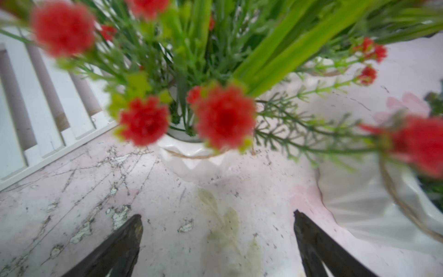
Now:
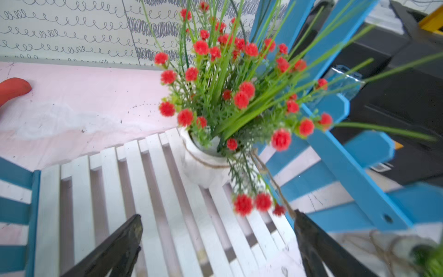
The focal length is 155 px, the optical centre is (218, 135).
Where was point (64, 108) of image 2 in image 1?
out of view
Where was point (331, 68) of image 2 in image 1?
out of view
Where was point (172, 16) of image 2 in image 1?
out of view
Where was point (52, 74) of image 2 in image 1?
out of view
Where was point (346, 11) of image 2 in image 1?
out of view
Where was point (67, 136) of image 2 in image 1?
out of view
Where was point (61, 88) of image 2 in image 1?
out of view
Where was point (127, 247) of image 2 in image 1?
on the gripper
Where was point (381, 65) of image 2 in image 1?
out of view
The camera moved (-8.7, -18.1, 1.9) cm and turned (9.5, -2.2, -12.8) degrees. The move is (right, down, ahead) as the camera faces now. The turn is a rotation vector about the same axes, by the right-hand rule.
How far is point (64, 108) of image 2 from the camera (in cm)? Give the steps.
Same point in image 1: out of view, so can't triangulate
Depth ≈ 27.1 cm
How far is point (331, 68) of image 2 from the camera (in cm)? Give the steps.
Same point in image 1: out of view, so can't triangulate
Depth ≈ 20.3 cm
